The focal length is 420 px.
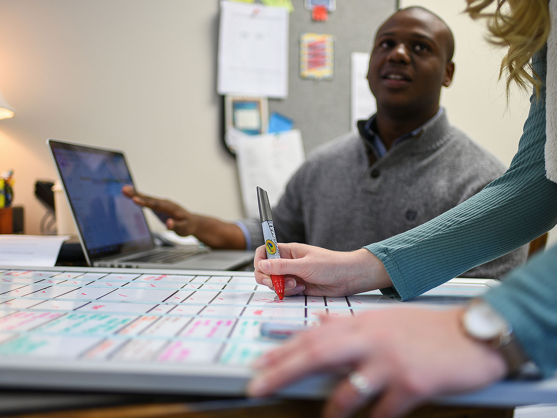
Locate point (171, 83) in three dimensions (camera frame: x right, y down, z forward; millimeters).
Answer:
(-358, -418, 1397)

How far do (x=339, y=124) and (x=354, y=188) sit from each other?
1.49ft

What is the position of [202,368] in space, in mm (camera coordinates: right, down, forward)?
(-49, 102, 268)

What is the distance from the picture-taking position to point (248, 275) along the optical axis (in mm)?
648

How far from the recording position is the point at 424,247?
0.51m

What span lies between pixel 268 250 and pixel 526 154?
1.16 feet

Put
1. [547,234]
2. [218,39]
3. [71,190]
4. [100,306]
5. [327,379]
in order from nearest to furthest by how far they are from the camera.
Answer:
1. [327,379]
2. [100,306]
3. [71,190]
4. [547,234]
5. [218,39]

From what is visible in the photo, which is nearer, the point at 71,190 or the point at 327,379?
the point at 327,379

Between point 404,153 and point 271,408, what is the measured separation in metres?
0.89

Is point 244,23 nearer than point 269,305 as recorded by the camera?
No

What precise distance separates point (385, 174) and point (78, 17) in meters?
1.08

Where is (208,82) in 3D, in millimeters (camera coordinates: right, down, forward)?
(-235, -426, 1411)

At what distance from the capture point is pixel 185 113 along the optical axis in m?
1.41

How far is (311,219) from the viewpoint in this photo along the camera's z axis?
119cm

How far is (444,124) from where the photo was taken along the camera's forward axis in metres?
1.07

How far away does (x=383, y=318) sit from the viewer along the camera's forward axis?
0.28 metres

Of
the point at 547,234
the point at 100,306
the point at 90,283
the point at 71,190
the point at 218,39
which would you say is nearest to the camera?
the point at 100,306

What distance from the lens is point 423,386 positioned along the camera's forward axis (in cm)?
24

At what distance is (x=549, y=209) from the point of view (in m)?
0.52

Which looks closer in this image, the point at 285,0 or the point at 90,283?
the point at 90,283

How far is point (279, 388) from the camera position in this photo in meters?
0.25

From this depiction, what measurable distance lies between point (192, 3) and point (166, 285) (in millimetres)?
1156

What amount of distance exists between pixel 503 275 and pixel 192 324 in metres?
0.75
